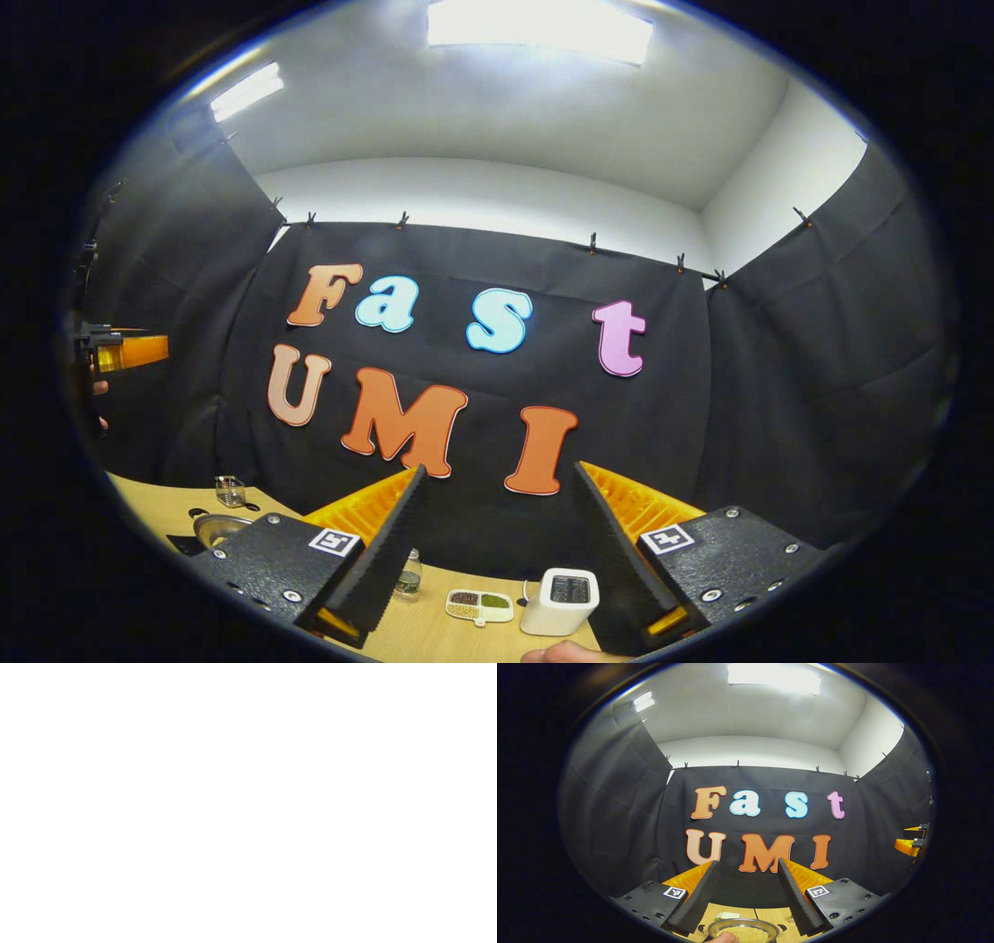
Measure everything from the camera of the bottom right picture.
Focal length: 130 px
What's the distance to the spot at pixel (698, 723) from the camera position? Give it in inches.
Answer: 80.1 in
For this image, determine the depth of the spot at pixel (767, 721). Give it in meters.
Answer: 2.054 m
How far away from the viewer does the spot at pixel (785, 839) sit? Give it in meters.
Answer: 0.750 m
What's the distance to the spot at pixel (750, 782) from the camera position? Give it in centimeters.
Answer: 103.1 cm
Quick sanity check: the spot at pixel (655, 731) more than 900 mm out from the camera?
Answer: yes
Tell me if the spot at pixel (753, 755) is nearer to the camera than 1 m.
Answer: no
